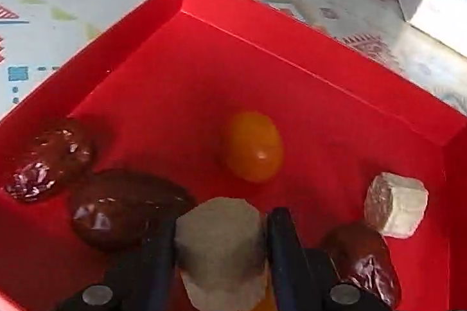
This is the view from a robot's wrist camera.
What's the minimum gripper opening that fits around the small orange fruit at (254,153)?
About 3 centimetres across.

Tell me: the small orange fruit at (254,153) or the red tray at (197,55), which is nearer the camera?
Looks like the small orange fruit.

